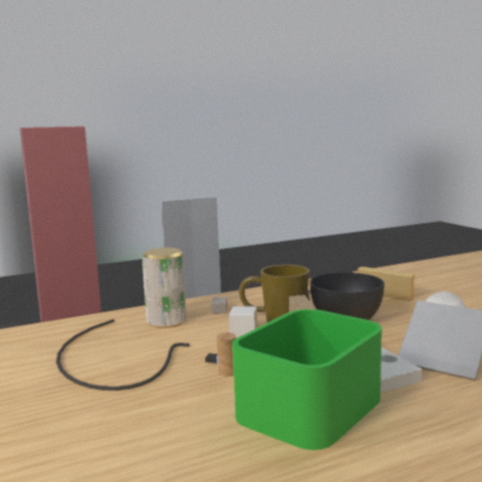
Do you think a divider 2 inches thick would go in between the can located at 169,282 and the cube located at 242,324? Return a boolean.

True

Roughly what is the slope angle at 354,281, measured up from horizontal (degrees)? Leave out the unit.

84

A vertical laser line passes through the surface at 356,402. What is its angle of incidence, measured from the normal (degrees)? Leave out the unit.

90

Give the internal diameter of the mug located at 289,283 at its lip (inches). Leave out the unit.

3

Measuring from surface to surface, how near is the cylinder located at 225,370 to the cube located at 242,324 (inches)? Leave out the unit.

4

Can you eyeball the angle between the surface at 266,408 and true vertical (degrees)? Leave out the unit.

0

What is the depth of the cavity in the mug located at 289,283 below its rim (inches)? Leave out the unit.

3

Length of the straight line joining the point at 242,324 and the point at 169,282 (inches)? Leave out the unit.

6

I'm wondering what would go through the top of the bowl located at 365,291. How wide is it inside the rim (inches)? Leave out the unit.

5

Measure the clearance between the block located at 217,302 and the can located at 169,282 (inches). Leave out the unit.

2

